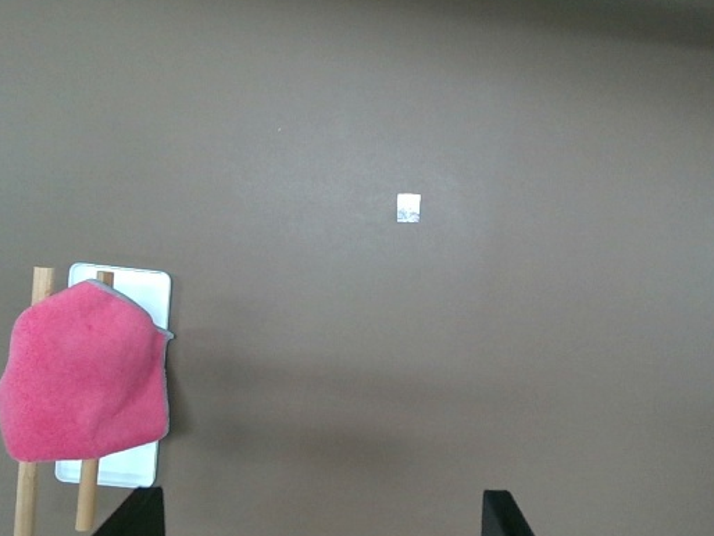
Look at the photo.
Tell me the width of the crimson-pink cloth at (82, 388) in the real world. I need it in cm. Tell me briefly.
Measured across, the crimson-pink cloth at (82, 388) comes to 14.4 cm.

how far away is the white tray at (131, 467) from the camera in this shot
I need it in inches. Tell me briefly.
The distance from the camera to the white tray at (131, 467) is 23.0 in.

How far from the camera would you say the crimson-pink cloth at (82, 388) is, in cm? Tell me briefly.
Measured from the camera, the crimson-pink cloth at (82, 388) is 46.0 cm away.

